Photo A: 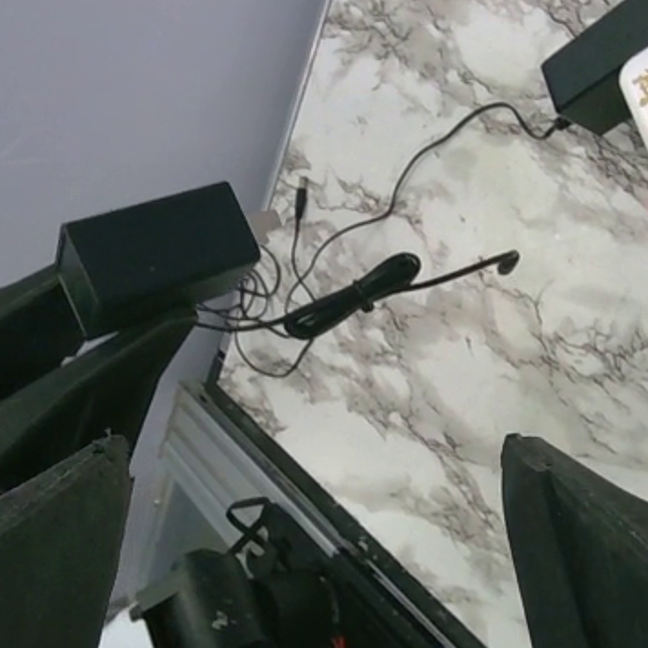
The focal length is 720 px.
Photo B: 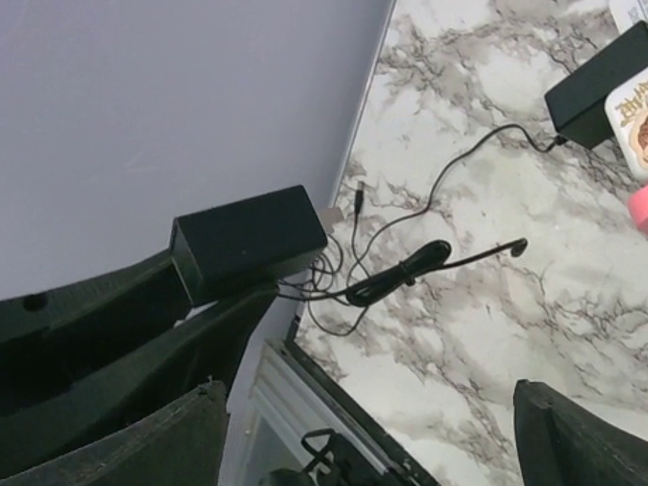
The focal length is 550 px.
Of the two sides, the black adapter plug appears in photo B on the right.
